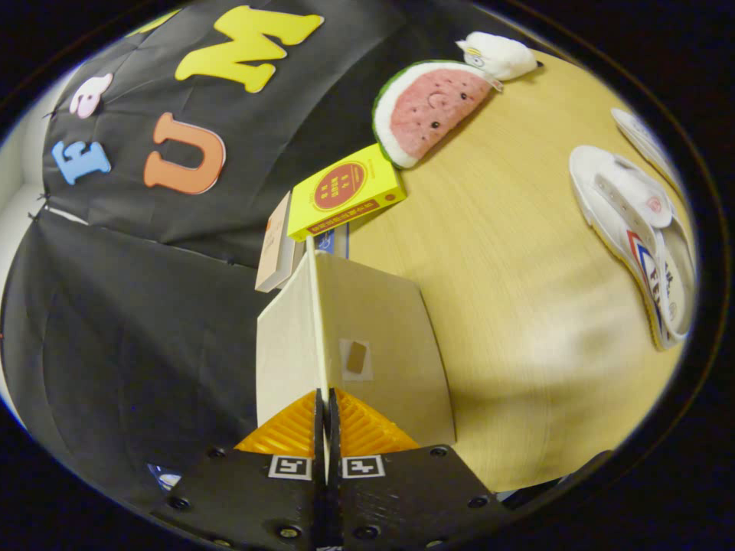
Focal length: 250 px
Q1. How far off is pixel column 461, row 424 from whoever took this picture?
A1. 228 millimetres

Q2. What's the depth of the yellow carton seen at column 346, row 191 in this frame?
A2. 451 millimetres

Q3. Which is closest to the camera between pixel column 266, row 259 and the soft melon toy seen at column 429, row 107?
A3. the soft melon toy seen at column 429, row 107

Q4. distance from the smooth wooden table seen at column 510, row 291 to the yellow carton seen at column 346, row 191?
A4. 351 millimetres

